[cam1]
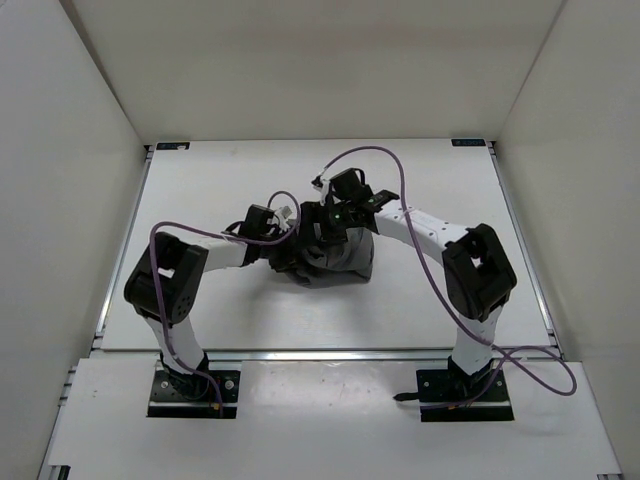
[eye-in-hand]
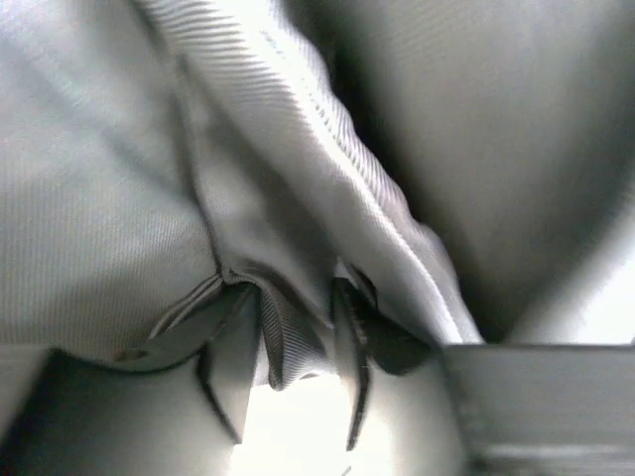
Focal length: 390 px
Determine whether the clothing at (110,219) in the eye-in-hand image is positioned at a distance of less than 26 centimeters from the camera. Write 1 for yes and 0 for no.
1

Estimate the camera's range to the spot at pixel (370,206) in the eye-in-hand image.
10.9 centimeters.

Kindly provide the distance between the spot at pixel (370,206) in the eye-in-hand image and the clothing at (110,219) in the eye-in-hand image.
8.2 centimeters.

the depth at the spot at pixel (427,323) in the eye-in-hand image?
10.6 centimeters.

